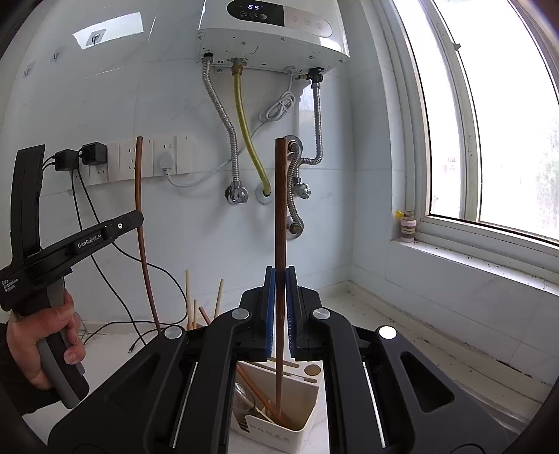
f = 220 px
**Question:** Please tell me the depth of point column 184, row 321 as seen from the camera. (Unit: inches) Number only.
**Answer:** 19.3

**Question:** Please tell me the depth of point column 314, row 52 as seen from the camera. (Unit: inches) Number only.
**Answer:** 14.1

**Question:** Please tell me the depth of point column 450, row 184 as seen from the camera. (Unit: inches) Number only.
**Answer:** 16.1

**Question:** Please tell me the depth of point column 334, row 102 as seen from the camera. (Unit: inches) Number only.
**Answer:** 21.6

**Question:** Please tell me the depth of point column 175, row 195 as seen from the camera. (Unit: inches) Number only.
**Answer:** 17.4

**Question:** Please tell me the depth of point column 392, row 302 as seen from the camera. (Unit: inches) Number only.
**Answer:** 19.8

